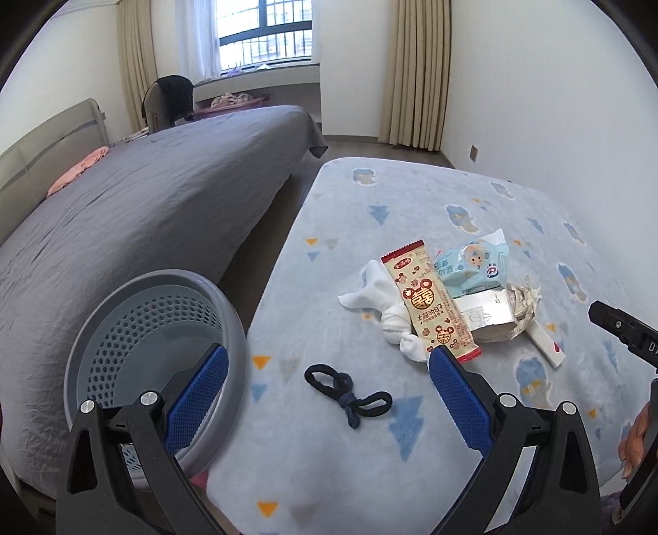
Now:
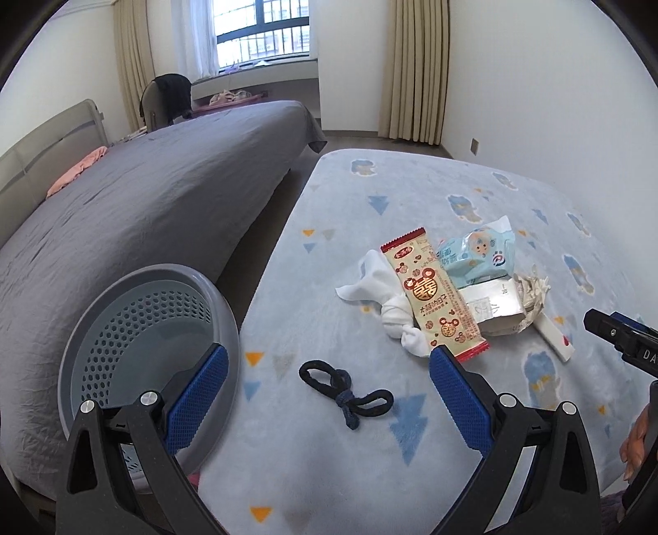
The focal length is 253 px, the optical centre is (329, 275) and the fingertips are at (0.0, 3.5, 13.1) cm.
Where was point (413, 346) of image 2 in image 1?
[411, 351]
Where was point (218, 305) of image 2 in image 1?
[226, 311]
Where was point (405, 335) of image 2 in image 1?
[404, 341]
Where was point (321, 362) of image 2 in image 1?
[325, 366]
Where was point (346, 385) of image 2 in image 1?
[348, 388]
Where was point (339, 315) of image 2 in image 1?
[342, 321]
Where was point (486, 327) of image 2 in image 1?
[479, 334]
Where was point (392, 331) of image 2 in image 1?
[392, 337]
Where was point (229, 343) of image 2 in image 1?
[236, 347]
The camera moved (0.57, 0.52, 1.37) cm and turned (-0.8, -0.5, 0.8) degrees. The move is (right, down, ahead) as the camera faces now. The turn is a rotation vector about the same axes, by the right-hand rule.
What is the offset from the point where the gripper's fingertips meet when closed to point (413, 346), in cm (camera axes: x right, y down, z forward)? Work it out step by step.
Same point in image 1: (411, 351)
Lens distortion: small
Without the rotation = (411, 351) rotated by (0.8, 0.5, -0.8) degrees = (414, 346)
Parallax in x = 414 − 413 = 1 px, too small to triangulate
Estimated depth ≈ 18.6 cm
Right of the camera ≈ 6.6 cm
Down from the camera ≈ 5.6 cm
Offset = (right, down, depth) − fingertips = (6.6, 5.6, 18.6) − (0.0, 3.5, 13.1) = (6.6, 2.1, 5.5) cm
Between the fingers? no
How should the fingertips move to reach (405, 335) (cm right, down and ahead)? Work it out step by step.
Same point in image 1: (404, 341)
Lens distortion: small
Without the rotation = (404, 341) rotated by (0.8, 0.5, -0.8) degrees = (407, 336)
Parallax in x = 407 − 405 = 2 px, too small to triangulate
Estimated depth ≈ 19.5 cm
Right of the camera ≈ 6.2 cm
Down from the camera ≈ 4.8 cm
Offset = (right, down, depth) − fingertips = (6.2, 4.8, 19.5) − (0.0, 3.5, 13.1) = (6.2, 1.3, 6.4) cm
Between the fingers? no
